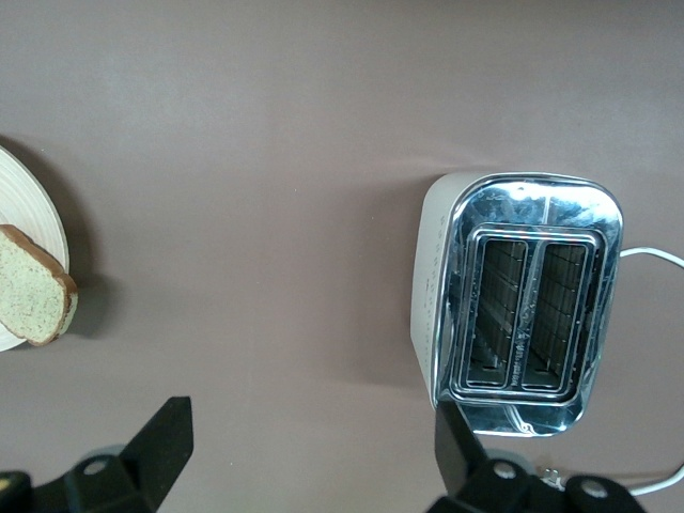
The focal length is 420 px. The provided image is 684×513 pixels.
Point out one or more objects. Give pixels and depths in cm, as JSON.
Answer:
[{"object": "bread", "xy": [33, 299], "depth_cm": 51.2}]

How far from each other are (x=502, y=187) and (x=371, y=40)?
0.872 feet

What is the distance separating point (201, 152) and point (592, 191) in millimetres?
434

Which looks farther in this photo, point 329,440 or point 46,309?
point 329,440

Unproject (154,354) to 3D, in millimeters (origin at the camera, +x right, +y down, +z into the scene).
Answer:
(-270, 136, 583)

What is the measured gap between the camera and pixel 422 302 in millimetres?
453

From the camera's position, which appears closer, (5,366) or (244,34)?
(244,34)

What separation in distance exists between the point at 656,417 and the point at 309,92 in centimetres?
65.5

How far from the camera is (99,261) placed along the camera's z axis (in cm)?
55.6

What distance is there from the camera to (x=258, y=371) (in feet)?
1.917

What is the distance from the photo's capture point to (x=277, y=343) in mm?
574

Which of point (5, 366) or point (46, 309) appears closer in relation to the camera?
point (46, 309)

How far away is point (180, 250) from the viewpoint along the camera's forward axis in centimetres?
54.9

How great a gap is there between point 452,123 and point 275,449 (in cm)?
51.8

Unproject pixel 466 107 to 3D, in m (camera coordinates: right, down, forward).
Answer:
(0.148, -0.184, 0.501)

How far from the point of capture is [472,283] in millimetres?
362

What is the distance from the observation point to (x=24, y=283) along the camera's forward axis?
20.22 inches

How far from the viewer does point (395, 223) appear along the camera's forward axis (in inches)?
21.02
